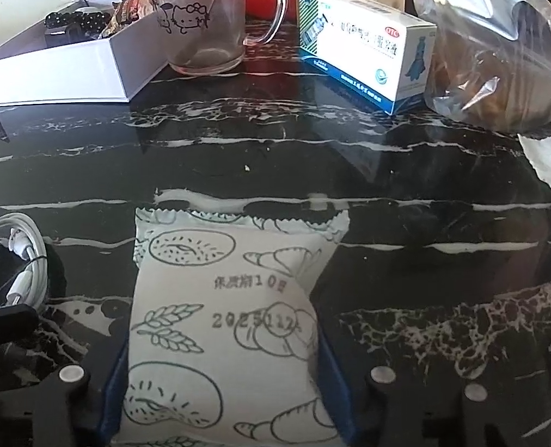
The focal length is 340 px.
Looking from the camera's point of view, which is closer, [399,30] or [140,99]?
[399,30]

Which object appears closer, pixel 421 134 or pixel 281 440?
pixel 281 440

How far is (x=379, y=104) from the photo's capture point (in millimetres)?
239

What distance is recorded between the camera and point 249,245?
3.98 inches

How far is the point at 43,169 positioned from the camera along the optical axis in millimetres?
196

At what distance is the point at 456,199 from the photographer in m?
0.18

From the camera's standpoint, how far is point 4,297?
13.2 cm

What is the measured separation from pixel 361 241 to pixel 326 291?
0.111 ft

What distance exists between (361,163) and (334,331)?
5.15 inches

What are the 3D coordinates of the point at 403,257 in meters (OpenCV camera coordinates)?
(0.063, 0.017, 0.157)

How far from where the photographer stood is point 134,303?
8.8 cm

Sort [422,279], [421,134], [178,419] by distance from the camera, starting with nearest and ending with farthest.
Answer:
[178,419]
[422,279]
[421,134]

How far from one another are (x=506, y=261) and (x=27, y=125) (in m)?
0.38

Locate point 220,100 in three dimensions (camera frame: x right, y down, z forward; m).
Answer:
(-0.041, -0.096, 0.245)

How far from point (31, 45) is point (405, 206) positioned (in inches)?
18.35

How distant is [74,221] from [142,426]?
140mm

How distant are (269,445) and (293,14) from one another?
0.44 meters

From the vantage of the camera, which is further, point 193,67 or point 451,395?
point 193,67

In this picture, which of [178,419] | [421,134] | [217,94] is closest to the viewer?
[178,419]

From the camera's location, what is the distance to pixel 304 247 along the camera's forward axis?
0.10m

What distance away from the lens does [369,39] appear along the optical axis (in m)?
0.21

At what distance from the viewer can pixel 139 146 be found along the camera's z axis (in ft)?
0.68

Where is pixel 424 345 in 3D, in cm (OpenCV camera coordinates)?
(6.6, 5.2, 12.8)
